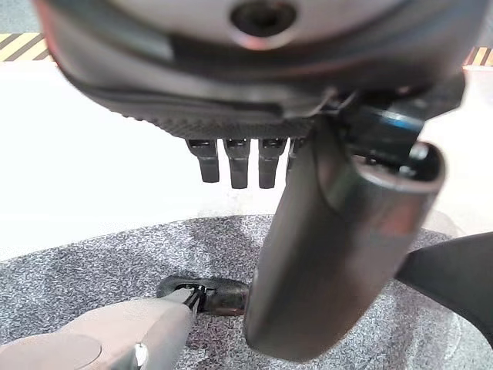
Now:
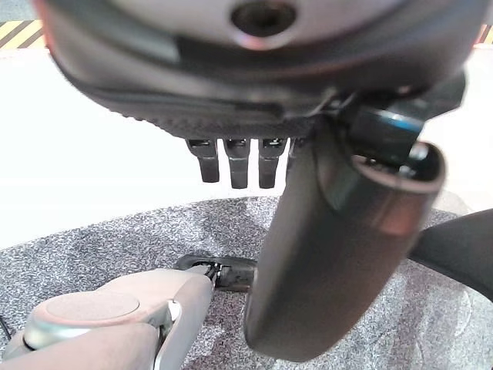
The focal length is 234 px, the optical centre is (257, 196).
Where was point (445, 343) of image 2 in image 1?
[435, 367]
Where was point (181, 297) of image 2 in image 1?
[150, 338]
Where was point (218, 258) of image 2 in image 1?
[203, 280]
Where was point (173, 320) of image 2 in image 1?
[140, 365]
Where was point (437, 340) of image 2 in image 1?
[427, 364]
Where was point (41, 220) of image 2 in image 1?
[20, 238]
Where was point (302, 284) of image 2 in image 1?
on the gripper
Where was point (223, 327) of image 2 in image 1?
[207, 353]
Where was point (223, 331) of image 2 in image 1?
[206, 356]
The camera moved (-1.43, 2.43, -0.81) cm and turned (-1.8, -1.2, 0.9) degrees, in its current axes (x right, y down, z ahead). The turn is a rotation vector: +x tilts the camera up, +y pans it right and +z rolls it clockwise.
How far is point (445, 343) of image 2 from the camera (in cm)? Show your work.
In image 1: (435, 367)
Lens distortion: small
With the camera's turn undone = (435, 367) rotated by (1.8, 1.2, -0.9) degrees = (441, 356)
Parallax in y = 356 - 343 = 13 px
Pixels from centre = 356 - 196 = 160 px
Depth = (focal length × move down - pixels from centre × move ahead) / parallax = (234 × 2.43 - 160 × (-0.81)) / 13 = (568.62 - (-129.6)) / 13 = 698.22 / 13 = 53.7 cm
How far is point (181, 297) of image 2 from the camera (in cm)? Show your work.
In image 1: (150, 338)
Lens distortion: small
With the camera's turn undone = (150, 338) rotated by (1.8, 1.2, -0.9) degrees = (160, 328)
Parallax in y = 328 - 297 = 31 px
Pixels from centre = 328 - 196 = 132 px
Depth = (focal length × move down - pixels from centre × move ahead) / parallax = (234 × 2.43 - 132 × (-0.81)) / 31 = (568.62 - (-106.92)) / 31 = 675.54 / 31 = 21.8 cm
